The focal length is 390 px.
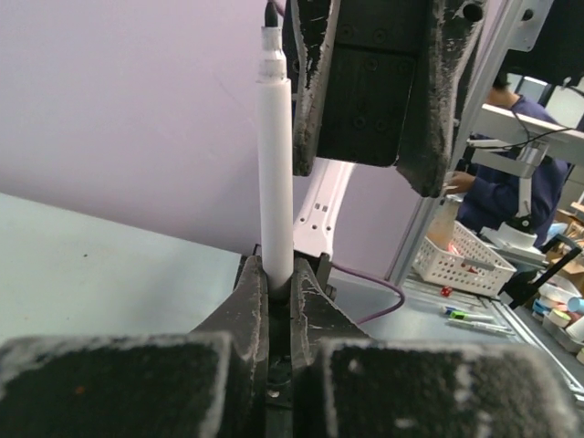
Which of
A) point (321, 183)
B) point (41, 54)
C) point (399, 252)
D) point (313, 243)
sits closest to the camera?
point (313, 243)

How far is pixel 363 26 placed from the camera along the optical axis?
17.1 cm

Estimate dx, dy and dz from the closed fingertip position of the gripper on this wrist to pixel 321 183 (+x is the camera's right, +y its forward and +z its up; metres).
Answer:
(0.042, 0.355, 0.063)

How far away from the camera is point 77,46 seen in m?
0.675

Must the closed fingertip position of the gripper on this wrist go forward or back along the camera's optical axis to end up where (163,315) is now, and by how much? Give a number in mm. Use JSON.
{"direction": "forward", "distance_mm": 385}

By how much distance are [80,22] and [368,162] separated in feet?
2.282

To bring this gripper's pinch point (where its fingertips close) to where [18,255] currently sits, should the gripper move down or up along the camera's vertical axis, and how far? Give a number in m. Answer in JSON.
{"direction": "down", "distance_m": 0.036}

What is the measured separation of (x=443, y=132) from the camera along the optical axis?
0.115 meters

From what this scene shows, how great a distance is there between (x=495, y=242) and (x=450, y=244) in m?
0.266

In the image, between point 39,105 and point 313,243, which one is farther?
point 39,105

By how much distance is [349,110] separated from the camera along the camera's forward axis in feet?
0.588

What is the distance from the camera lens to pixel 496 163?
0.876 metres

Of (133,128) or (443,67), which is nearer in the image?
(443,67)

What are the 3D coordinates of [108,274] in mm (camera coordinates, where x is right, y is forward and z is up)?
(-277, 586, -83)

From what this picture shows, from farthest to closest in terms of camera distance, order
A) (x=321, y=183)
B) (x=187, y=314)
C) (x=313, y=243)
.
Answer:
(x=187, y=314)
(x=321, y=183)
(x=313, y=243)

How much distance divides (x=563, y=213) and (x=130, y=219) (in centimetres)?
486.7

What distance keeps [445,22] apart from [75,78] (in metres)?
0.731

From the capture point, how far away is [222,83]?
0.704 metres

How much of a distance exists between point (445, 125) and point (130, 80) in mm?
707

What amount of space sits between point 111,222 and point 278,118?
726mm

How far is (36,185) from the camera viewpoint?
760mm

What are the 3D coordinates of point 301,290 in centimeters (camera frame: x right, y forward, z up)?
(0.3, 10.7, -1.9)

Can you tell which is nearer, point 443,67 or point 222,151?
point 443,67

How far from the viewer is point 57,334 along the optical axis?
44.8cm

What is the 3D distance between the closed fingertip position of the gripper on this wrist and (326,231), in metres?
0.330

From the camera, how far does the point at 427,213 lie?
0.788 metres

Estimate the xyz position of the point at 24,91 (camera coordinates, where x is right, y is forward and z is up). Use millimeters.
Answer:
(-485, 699, 231)
